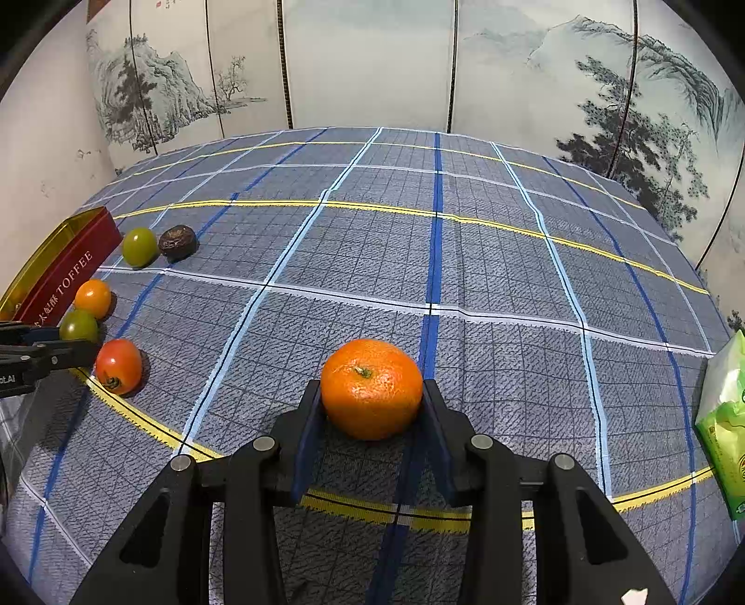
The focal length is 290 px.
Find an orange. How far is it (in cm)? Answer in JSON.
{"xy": [371, 383], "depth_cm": 9.9}
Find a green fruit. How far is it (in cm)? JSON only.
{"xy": [140, 244], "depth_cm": 18.4}
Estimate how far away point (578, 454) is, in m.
0.099
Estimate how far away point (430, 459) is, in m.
0.086
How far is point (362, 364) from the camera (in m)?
0.103
